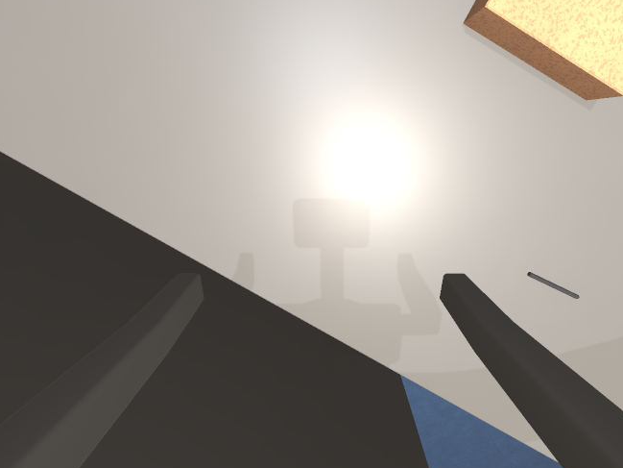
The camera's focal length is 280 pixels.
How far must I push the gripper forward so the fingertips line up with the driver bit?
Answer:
around 8.9 cm
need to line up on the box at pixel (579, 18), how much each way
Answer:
13.9 cm to the right, then 11.9 cm up
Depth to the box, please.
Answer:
around 14.9 cm
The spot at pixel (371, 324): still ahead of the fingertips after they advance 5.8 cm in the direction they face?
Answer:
yes
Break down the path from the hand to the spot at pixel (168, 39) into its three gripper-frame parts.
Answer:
9.7 cm to the left, then 11.4 cm up, then 10.2 cm forward
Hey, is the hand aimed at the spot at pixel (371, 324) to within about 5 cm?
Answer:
no
